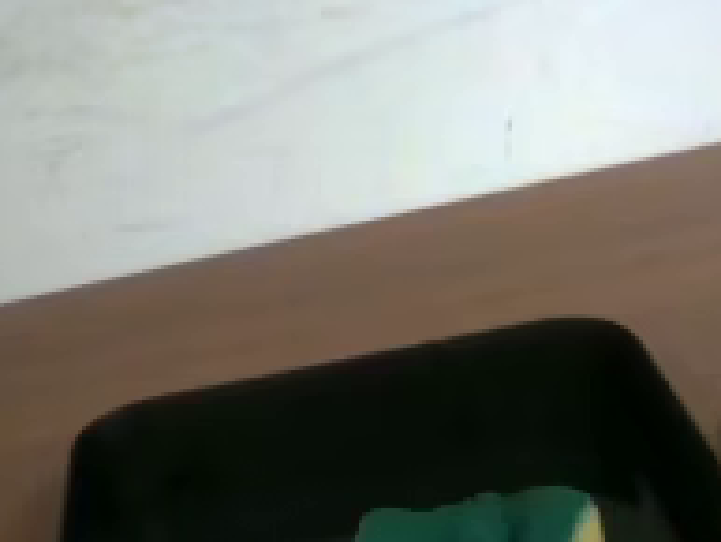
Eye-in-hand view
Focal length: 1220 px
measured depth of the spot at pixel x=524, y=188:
62.7 centimeters
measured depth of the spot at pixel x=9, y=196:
60.5 centimeters
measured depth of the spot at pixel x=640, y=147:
64.6 centimeters
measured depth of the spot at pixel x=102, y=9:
57.7 centimeters
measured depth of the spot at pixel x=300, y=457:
41.1 centimeters
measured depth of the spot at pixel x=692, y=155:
62.7 centimeters
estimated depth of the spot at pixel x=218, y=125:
60.8 centimeters
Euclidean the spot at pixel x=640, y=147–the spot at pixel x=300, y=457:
30.9 centimeters
